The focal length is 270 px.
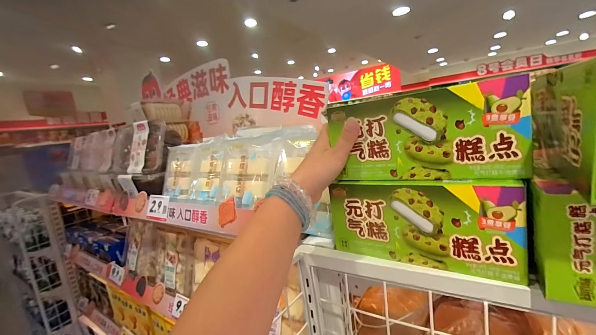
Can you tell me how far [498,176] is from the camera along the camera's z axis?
254 mm

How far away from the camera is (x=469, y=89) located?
0.255 m

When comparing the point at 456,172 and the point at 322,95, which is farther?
the point at 322,95

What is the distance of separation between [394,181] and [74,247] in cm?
128.8

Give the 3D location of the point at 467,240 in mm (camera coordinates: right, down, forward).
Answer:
(168, 72, 264)

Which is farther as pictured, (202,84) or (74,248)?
(74,248)

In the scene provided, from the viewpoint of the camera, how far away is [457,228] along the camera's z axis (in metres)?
0.268

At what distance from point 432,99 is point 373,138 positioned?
73 mm

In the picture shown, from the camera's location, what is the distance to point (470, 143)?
0.261 meters

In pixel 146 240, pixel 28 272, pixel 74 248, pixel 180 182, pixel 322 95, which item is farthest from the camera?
pixel 74 248

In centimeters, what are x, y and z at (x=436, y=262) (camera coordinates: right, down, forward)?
(15.0, 10.3, 28.8)

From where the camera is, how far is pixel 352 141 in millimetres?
318

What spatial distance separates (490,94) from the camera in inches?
9.70

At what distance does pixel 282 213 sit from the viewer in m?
0.276

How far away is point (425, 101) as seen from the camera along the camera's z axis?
0.276 meters

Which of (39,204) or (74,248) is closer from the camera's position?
(39,204)

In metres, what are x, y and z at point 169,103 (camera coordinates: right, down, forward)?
(-0.460, -0.231, 0.953)

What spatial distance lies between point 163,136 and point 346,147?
0.547 metres

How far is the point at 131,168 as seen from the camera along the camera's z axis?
0.714 metres

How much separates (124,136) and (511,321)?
971 mm

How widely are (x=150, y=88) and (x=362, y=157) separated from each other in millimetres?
1099

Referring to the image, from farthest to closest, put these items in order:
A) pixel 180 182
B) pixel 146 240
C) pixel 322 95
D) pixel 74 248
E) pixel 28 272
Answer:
pixel 74 248 → pixel 28 272 → pixel 146 240 → pixel 322 95 → pixel 180 182

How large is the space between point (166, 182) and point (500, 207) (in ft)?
2.165
